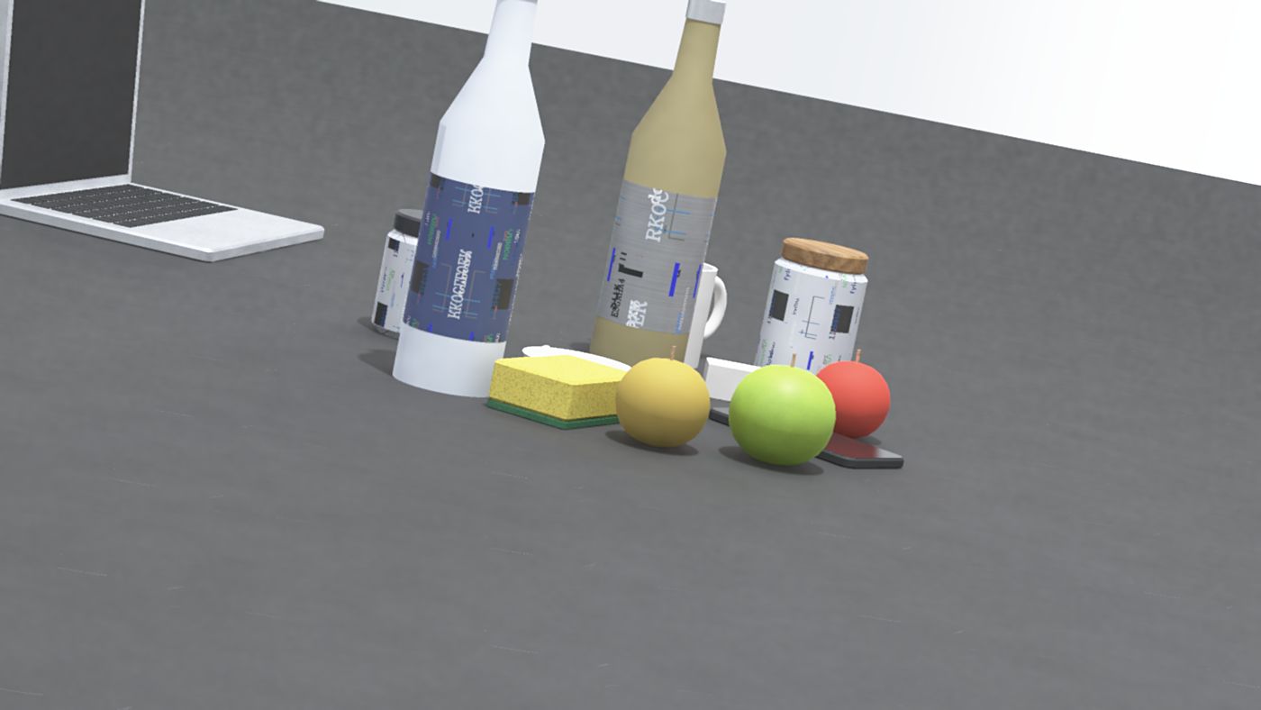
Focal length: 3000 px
[request] The laptop near (91, 139) to pixel (830, 124), how far?
[reply] About 3.3 m
[request] What's the camera's distance to the bottle near (666, 207)?
[reply] About 2.3 m
[request] Compare the laptop near (91, 139) with pixel (417, 231): which one is closer to the camera?
[reply] Pixel (417, 231)
